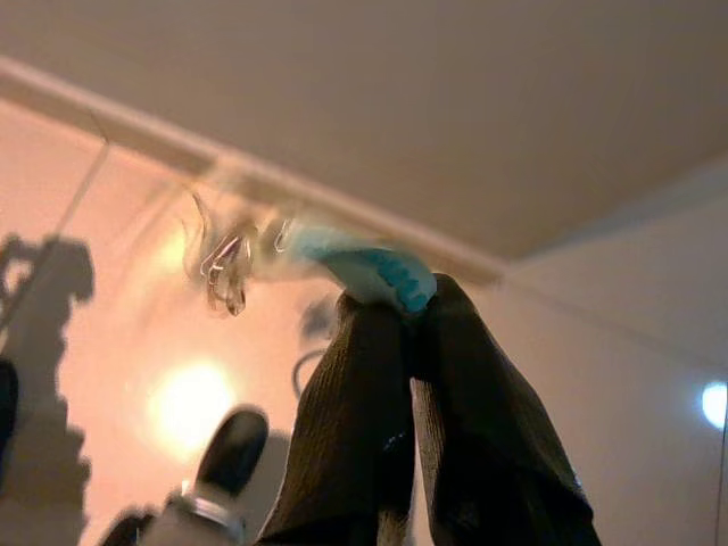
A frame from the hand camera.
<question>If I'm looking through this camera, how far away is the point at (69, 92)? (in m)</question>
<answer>Somewhere near 0.613 m.</answer>
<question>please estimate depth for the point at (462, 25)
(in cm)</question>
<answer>It's roughly 32.1 cm from the lens.</answer>
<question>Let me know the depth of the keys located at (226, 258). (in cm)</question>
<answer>Depth: 69.9 cm.</answer>
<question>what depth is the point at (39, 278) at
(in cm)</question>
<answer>I'd estimate 65.5 cm.</answer>
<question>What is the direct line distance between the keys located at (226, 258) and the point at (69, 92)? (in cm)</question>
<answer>Around 30.2 cm.</answer>
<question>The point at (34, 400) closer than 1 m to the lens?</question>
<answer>Yes.</answer>
